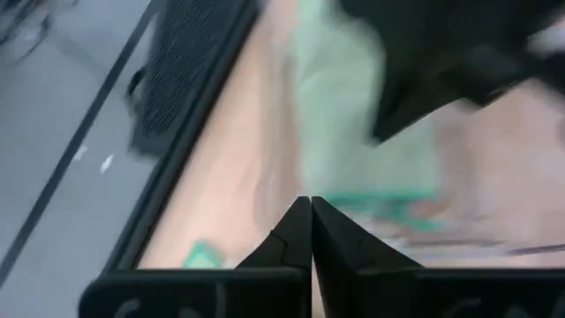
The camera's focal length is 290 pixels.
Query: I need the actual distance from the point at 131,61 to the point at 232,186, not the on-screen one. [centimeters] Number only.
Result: 151.8
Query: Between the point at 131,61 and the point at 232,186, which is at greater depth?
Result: point at 131,61
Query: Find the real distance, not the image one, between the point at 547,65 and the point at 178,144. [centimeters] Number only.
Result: 26.8
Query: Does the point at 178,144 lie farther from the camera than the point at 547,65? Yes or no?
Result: Yes
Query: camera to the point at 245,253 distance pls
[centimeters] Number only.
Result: 25.3
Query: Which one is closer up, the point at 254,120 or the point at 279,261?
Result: point at 279,261
